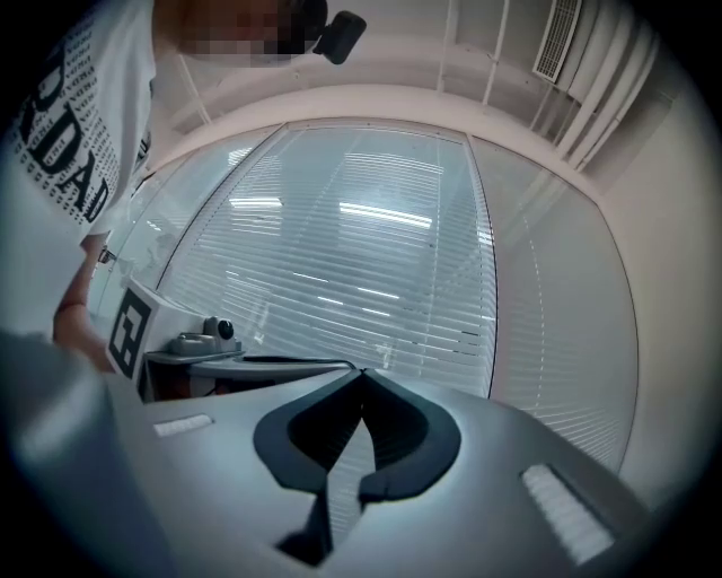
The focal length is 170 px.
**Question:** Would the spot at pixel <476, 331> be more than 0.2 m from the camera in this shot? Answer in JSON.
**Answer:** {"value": true}

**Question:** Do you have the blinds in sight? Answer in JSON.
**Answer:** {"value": true}

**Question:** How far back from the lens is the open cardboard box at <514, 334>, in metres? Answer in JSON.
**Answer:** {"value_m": null}

